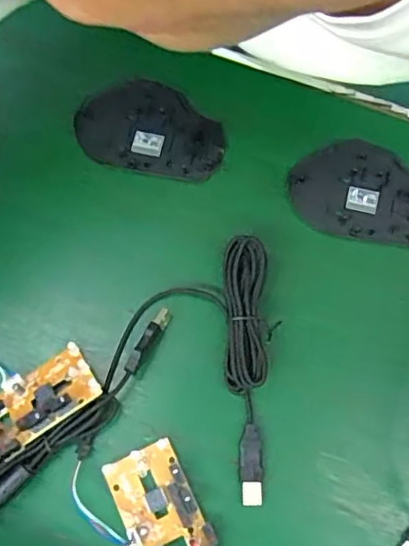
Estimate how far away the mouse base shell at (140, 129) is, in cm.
40.6
